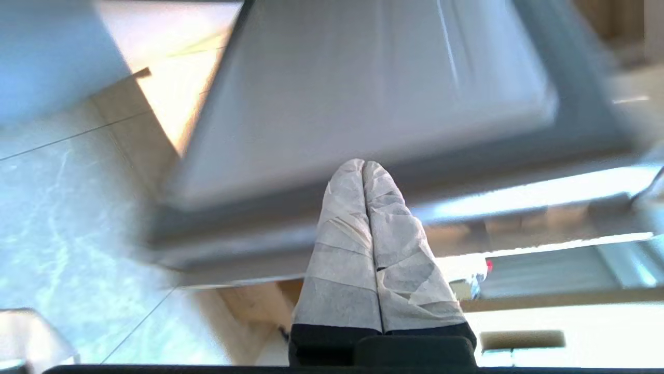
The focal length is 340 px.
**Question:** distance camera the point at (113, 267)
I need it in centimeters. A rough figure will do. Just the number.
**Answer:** 107

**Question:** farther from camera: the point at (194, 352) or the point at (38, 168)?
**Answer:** point at (194, 352)

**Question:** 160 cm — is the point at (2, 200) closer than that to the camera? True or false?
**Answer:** true

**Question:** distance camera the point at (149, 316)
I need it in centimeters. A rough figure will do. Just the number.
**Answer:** 114

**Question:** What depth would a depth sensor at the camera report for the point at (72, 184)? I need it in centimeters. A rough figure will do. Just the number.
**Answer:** 101

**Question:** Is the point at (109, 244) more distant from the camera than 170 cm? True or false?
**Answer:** false

